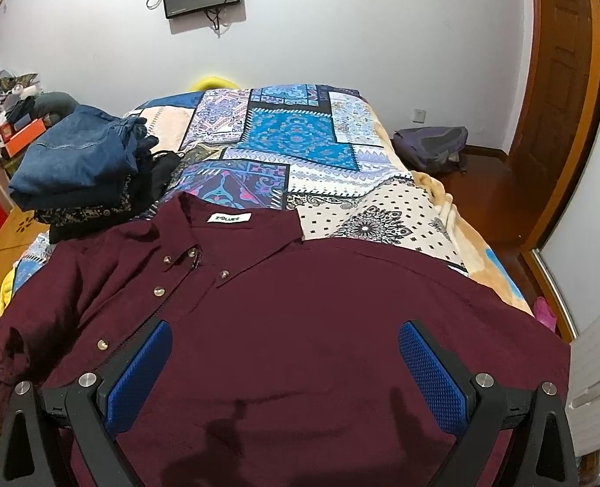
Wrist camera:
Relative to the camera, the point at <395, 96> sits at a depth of 139.2 cm.
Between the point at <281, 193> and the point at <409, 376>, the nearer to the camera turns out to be the point at <409, 376>.
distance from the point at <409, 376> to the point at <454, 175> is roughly 164.6 cm
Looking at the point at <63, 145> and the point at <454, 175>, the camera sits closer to the point at <63, 145>.
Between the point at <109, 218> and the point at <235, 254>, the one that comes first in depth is the point at <235, 254>.
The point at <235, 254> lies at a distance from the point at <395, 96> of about 155.9 cm.
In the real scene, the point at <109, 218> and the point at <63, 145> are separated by 18.3 cm, point to point.
